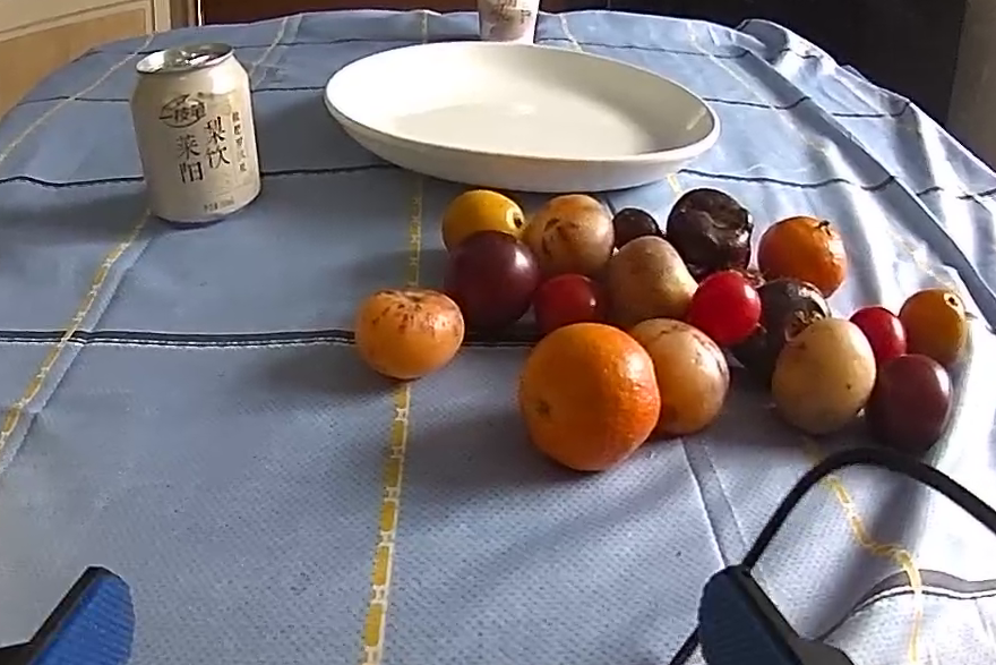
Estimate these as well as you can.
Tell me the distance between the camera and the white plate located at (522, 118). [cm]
47.1 cm
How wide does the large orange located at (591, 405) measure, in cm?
4.5 cm
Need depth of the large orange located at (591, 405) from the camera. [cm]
20.9 cm
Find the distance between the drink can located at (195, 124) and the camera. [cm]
32.5 cm
